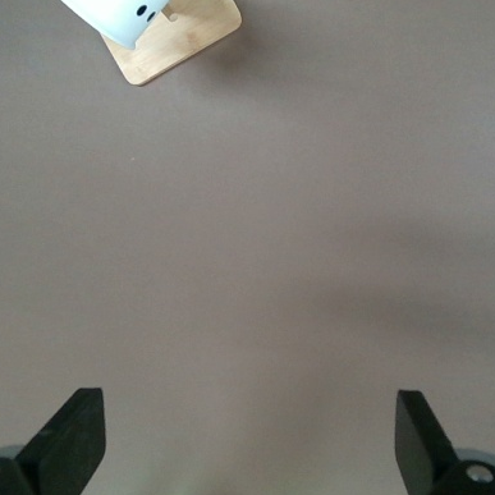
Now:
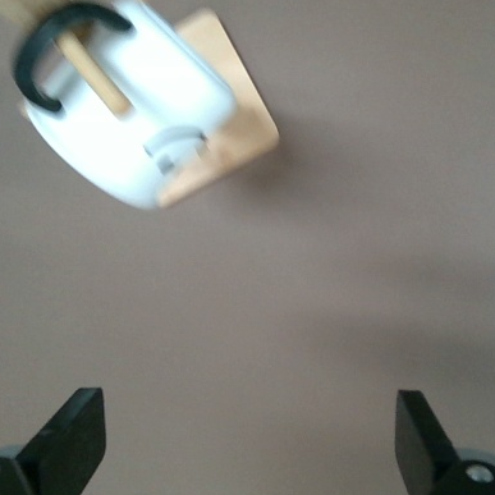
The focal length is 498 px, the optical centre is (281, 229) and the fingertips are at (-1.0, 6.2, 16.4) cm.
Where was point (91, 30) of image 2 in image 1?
out of view
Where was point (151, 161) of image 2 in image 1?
[129, 1]
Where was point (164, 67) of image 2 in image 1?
out of view
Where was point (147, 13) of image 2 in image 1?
out of view
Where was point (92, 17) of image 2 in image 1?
out of view
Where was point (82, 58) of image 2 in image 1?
out of view
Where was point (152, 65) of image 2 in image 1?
out of view
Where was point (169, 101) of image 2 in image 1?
out of view
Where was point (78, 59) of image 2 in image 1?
out of view
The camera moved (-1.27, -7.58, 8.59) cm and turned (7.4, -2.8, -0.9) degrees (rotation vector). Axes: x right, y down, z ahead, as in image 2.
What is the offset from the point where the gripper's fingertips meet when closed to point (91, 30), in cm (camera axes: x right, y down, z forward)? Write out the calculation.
In image 1: out of view, so can't triangulate
Estimated depth ≈ 25.4 cm
Right of the camera ≈ -9.8 cm
Down from the camera ≈ -10.3 cm
From the fingertips = (right, down, depth) - fingertips = (-9.8, -10.3, 25.4) - (-1.0, 6.2, 16.4) = (-8.8, -16.5, 9.0) cm
Would the fingertips close on that exact spot? no
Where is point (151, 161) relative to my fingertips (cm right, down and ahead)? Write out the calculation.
In image 1: (129, 1)
Lens distortion: small
With the camera's turn undone = (129, 1) rotated by (-7.4, 2.8, 0.9) degrees = (165, 75)
Disparity in y = 75 - 161 = -86 px
Pixels from centre = 75 - 229 = -154 px
Depth = (focal length × move down - pixels from centre × move ahead) / disparity = (498 × (-7.58) - (-154) × 8.59) / (-86) = (-3774.84 - (-1322.86)) / (-86) = -2451.98 / (-86) = 28.5 cm
Right of the camera = (x - centre x) × depth / focal length = (151 - 281) × 28.5 / 498 = -7.4 cm
Down from the camera = (y - centre y) × depth / focal length = (161 - 229) × 28.5 / 498 = -3.9 cm
From the fingertips = (right, down, depth) - fingertips = (-7.4, -3.9, 28.5) - (-1.0, 6.2, 16.4) = (-6.4, -10.1, 12.1) cm
Would the fingertips close on that exact spot? no
